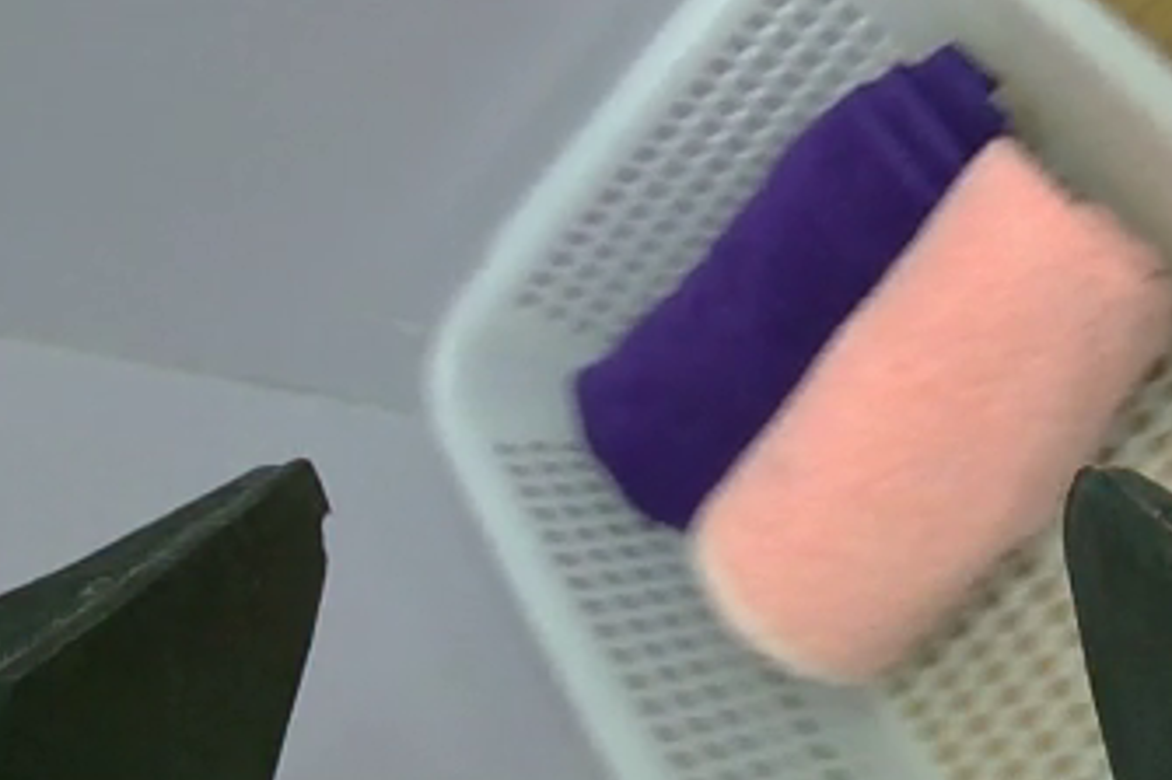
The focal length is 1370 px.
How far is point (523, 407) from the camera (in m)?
0.510
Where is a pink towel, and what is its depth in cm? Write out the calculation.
Position in the image: (932, 438)
Endpoints: (768, 656), (1106, 214)
Apparent size = √((1106 - 768)² + (656 - 214)²) = 556 px
Real size ≈ 17.3 cm
Depth = focal length × real size / apparent size = 1370 × 17.3 / 556 = 42.6 cm
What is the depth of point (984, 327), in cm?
40.8
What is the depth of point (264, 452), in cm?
47.5
